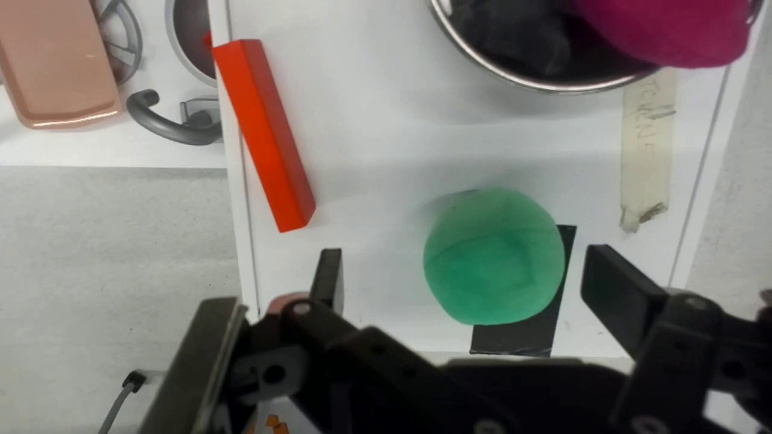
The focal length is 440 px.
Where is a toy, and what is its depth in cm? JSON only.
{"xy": [494, 290], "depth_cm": 19.3}
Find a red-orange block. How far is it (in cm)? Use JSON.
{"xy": [265, 135], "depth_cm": 20.2}
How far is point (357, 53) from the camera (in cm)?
21.5
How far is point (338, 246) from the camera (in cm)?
25.1
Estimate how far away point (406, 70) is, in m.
0.216
